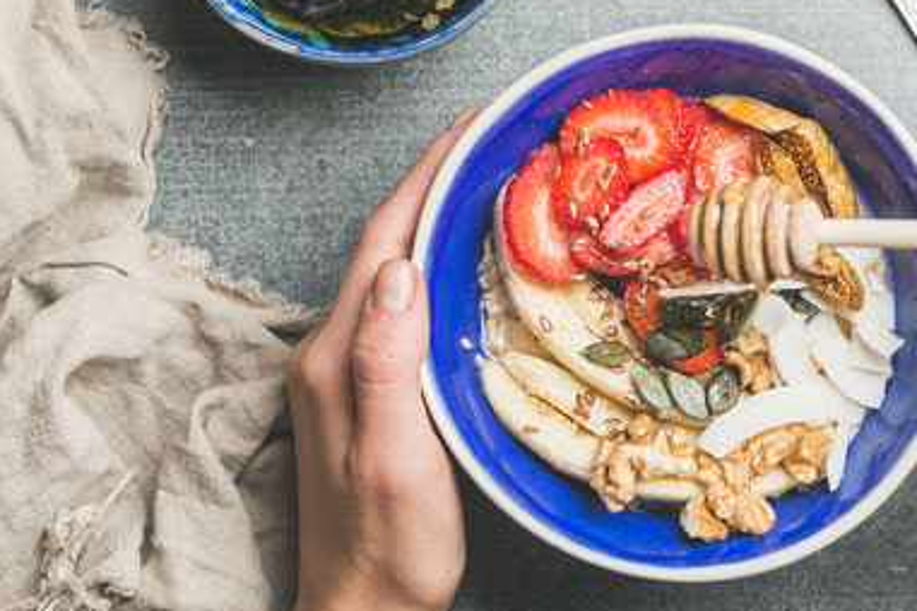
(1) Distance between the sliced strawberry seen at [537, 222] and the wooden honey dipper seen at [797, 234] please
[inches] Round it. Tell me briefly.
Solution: About 3in, straight-line.
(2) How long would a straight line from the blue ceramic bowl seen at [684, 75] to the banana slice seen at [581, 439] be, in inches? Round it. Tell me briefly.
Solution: Close to 4in.
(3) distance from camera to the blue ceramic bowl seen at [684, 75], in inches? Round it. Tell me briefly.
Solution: 18in.
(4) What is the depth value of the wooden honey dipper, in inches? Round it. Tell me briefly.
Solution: About 16in from the camera.
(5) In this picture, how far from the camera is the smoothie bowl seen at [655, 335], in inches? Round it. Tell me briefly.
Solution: Maybe 18in.
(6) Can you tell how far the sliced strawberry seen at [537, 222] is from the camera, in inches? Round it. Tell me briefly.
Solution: Estimated at 18in.
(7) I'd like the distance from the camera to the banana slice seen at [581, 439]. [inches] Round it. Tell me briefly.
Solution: It's roughly 18in from the lens.
